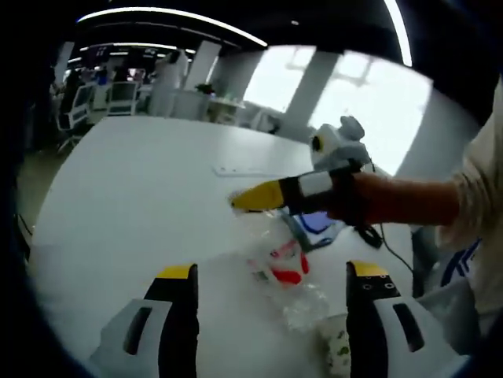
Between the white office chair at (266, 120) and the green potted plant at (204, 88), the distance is one hundred forty-six centimetres.
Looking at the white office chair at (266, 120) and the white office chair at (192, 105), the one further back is the white office chair at (266, 120).
